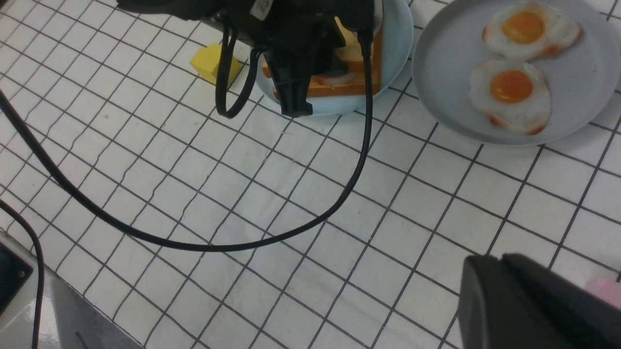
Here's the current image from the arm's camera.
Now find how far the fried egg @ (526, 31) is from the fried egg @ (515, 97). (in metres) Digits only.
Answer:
0.074
